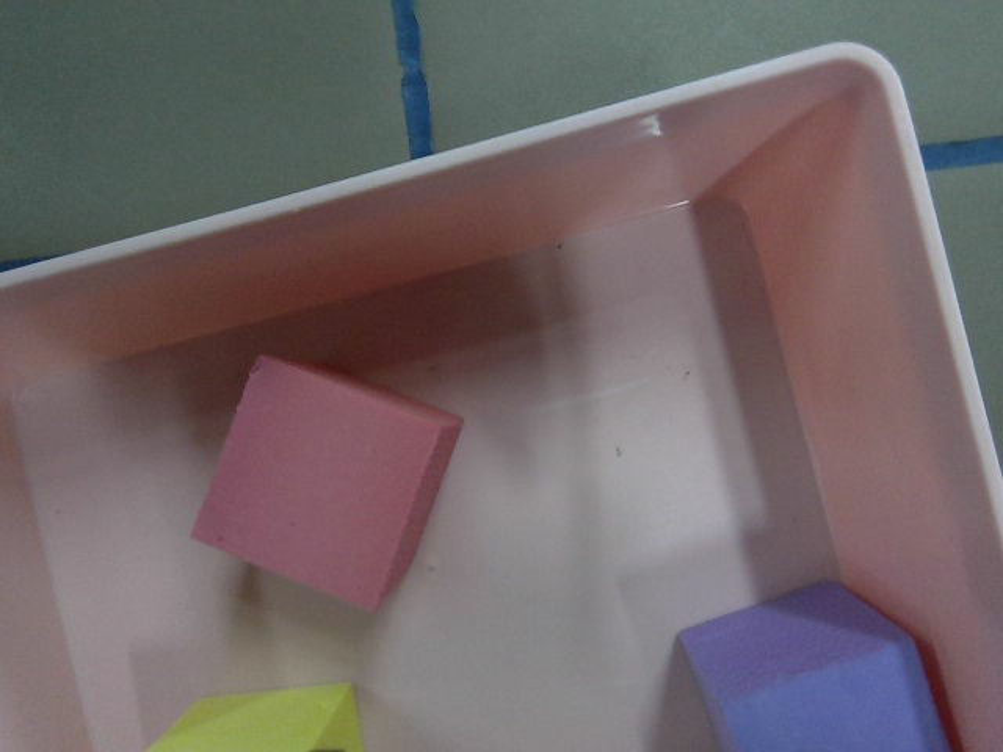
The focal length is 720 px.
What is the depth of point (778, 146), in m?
0.23
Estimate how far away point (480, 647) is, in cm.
28.2
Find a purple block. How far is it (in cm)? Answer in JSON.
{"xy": [815, 690], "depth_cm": 21.6}
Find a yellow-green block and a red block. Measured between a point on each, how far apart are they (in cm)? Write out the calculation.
Yellow-green block: at (257, 723), depth ≈ 26.0 cm
Red block: at (320, 478), depth ≈ 22.7 cm
Difference across the image ≈ 9.8 cm
Depth difference = 26.0 - 22.7 = 3.3 cm
Distance = √(difference across the image² + depth difference²) = √(9.8² + 3.3²) = 10.3 cm
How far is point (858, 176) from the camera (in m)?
0.20
